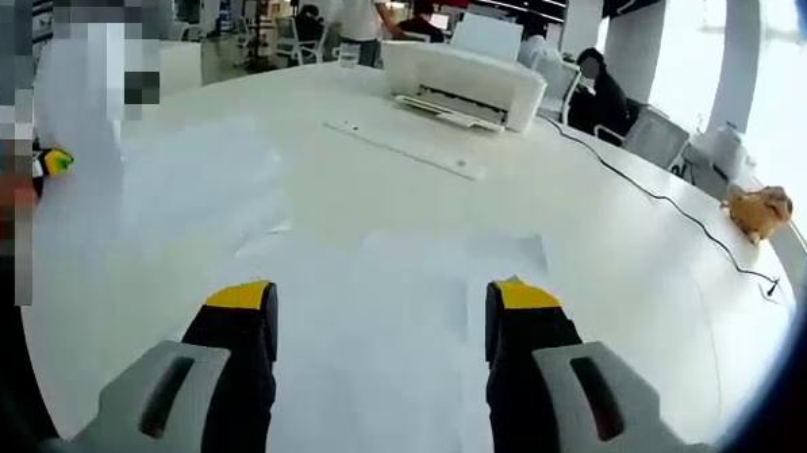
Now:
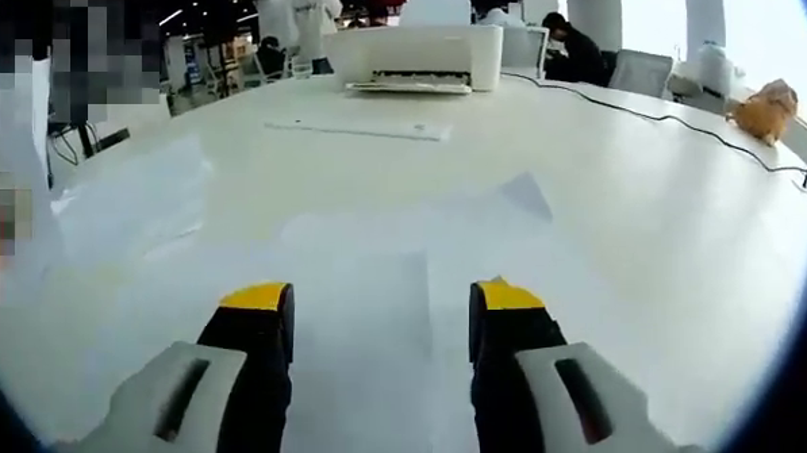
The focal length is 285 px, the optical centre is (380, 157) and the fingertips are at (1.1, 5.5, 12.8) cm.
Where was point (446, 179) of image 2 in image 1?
[478, 221]
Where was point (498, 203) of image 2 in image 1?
[512, 251]
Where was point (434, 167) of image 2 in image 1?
[470, 207]
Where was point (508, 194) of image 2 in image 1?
[521, 245]
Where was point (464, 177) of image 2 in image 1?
[491, 223]
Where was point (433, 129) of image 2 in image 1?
[471, 167]
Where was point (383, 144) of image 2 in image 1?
[430, 174]
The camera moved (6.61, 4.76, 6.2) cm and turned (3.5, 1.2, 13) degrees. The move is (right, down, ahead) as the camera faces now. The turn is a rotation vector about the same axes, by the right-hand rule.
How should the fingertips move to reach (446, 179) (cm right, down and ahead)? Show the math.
Same point in image 1: (478, 221)
Lens distortion: too large to triangulate
Estimated depth ≈ 23.9 cm
Right of the camera = (x - centre x) × depth / focal length = (446 - 380) × 23.9 / 285 = 5.5 cm
Down from the camera = (y - centre y) × depth / focal length = (179 - 157) × 23.9 / 285 = 1.8 cm
From the fingertips = (right, down, depth) - fingertips = (5.5, 1.8, 23.9) - (1.1, 5.5, 12.8) = (4.4, -3.7, 11.1) cm
Between the fingers? no
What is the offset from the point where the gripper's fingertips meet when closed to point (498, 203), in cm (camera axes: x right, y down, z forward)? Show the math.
Same point in image 1: (512, 251)
Lens distortion: too large to triangulate
Estimated depth ≈ 19.7 cm
Right of the camera ≈ 8.7 cm
Down from the camera ≈ 3.4 cm
From the fingertips = (right, down, depth) - fingertips = (8.7, 3.4, 19.7) - (1.1, 5.5, 12.8) = (7.6, -2.1, 6.9) cm
Between the fingers? no
